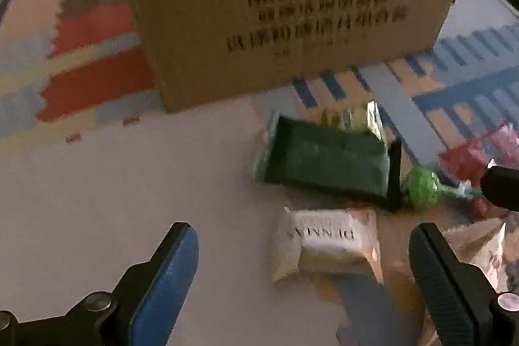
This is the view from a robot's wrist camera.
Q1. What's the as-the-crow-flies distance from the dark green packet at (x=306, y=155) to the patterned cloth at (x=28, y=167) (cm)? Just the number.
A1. 21.5

